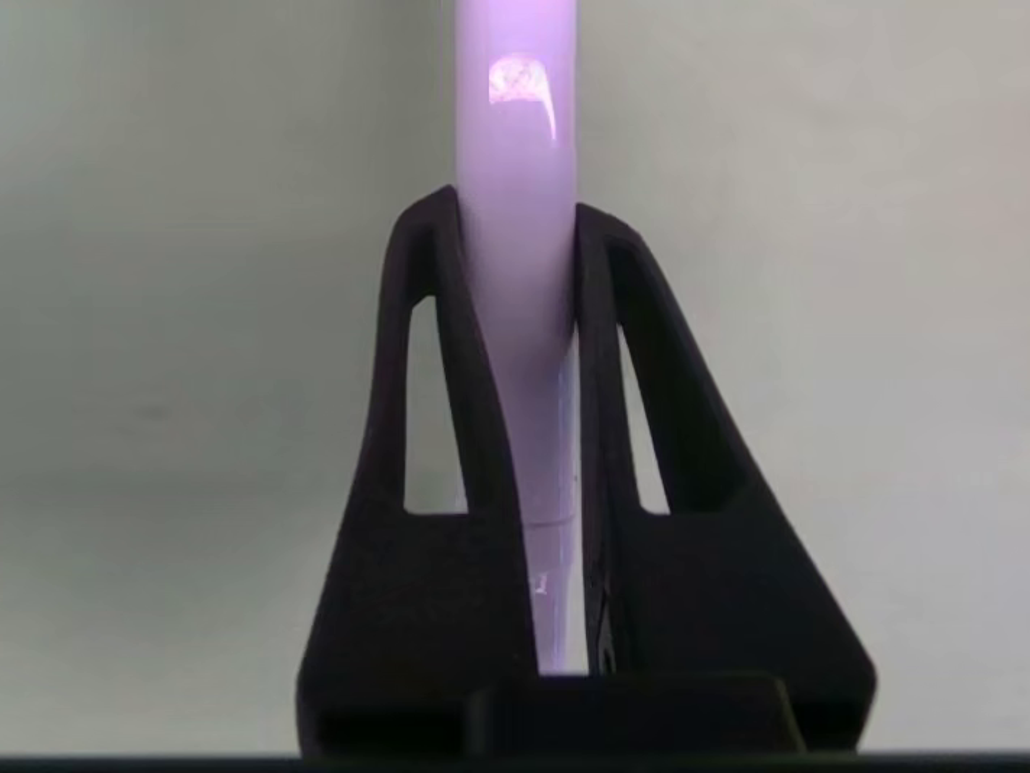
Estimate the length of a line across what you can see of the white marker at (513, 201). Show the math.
Actual size ~ 1.7 cm
Edges: (461, 201), (575, 201)
Size in pixels = 575 - 461 = 114 px
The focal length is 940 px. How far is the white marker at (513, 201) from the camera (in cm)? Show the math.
Distance from the camera = focal length * actual size / size in pixels = 940 * 1.7 / 114 = 14.0 cm
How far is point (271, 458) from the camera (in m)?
0.177
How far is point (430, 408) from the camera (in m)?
0.176
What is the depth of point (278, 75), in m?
0.174
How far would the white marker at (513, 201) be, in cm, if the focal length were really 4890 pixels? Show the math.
Distance from the camera = focal length * actual size / size in pixels = 4890 * 1.7 / 114 = 72.9 cm
